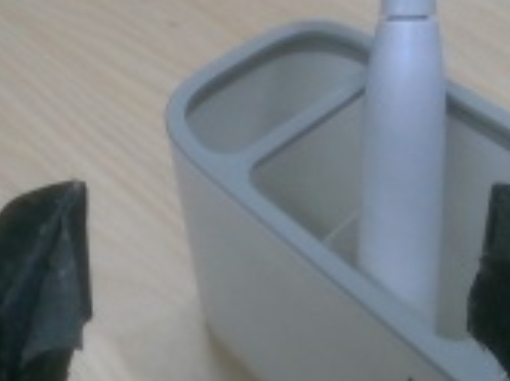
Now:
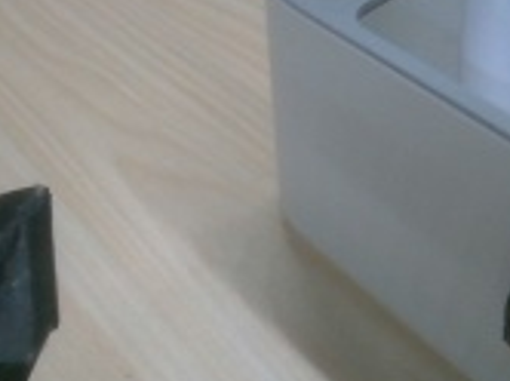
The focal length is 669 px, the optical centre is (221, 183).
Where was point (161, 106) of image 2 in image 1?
[92, 195]
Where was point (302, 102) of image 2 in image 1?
[208, 238]
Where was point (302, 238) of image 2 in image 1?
[224, 341]
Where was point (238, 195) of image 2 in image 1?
[163, 294]
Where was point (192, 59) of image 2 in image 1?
[125, 144]
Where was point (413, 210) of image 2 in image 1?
[311, 351]
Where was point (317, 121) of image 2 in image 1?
[223, 256]
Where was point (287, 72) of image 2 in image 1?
[192, 210]
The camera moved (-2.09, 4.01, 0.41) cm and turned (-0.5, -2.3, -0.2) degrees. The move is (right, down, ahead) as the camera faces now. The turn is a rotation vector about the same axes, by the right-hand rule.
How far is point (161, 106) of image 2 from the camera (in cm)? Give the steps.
In image 1: (92, 195)
Lens distortion: small
Corrected for the turn = (92, 195) rotated by (0.5, 2.3, 0.2) degrees = (120, 189)
Shift in y = 189 - 106 = 83 px
Pixels from centre = 189 - 183 = 6 px
Depth = (focal length * move down - pixels from centre * move ahead) / shift = (669 * 4.01 - 6 * 0.41) / 83 = (2682.69 - 2.46) / 83 = 2680.23 / 83 = 32.3 cm
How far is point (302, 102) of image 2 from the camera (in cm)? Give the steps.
In image 1: (208, 238)
Lens distortion: small
Corrected for the turn = (208, 238) rotated by (0.5, 2.3, 0.2) degrees = (235, 232)
Shift in y = 232 - 102 = 130 px
Pixels from centre = 232 - 183 = 49 px
Depth = (focal length * move down - pixels from centre * move ahead) / shift = (669 * 4.01 - 49 * 0.41) / 130 = (2682.69 - 20.09) / 130 = 2662.6 / 130 = 20.5 cm
